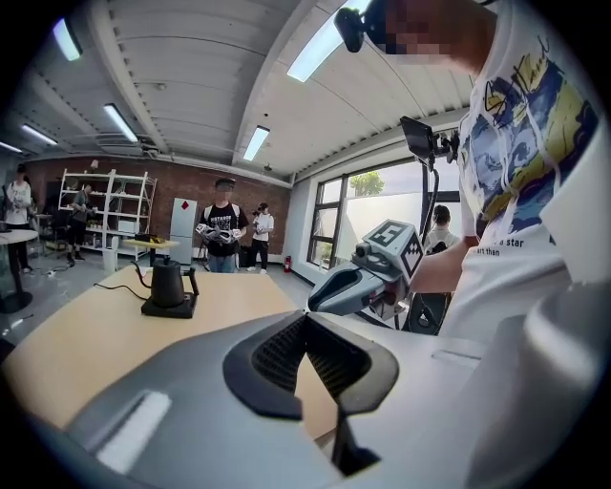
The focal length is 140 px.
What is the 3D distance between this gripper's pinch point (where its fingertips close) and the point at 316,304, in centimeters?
8.8

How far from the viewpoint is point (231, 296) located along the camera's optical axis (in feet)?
2.107

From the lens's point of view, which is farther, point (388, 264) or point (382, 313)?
point (382, 313)

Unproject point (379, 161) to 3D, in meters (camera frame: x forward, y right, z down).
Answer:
(2.222, 1.331, -1.464)

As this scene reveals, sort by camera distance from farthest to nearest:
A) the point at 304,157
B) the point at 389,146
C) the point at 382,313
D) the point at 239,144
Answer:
the point at 304,157, the point at 239,144, the point at 389,146, the point at 382,313

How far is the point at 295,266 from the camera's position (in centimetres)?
385.0

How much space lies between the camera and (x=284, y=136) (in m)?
2.319

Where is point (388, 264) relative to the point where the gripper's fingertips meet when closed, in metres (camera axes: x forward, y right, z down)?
(0.078, 0.110, -0.024)

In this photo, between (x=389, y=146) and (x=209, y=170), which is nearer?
(x=389, y=146)

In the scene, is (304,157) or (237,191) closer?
(304,157)

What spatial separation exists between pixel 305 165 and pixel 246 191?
1788 mm

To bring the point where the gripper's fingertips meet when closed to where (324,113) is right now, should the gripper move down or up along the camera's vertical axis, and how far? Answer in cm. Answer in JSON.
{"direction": "up", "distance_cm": 192.7}

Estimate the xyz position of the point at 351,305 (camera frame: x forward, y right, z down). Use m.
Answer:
(0.179, 0.062, 0.083)

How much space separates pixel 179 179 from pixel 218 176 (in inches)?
40.36

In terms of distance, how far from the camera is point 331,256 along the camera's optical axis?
3136 millimetres

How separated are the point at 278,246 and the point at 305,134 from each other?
3.161m

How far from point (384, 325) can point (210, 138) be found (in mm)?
4611

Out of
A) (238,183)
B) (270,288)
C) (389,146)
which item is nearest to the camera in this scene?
(270,288)

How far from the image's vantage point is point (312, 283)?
315.8 cm

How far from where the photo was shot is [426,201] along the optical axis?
62.29 inches

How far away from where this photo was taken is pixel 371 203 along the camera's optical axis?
2.468 m

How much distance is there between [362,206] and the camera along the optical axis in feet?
8.660

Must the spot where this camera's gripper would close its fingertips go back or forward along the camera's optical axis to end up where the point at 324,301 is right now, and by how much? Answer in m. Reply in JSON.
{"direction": "forward", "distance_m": 0.078}

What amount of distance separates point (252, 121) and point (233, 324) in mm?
2835

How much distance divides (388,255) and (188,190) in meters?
4.441

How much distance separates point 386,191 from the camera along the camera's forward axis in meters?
2.230

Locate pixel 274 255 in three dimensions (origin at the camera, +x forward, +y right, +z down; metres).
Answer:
(4.412, -0.961, 0.383)
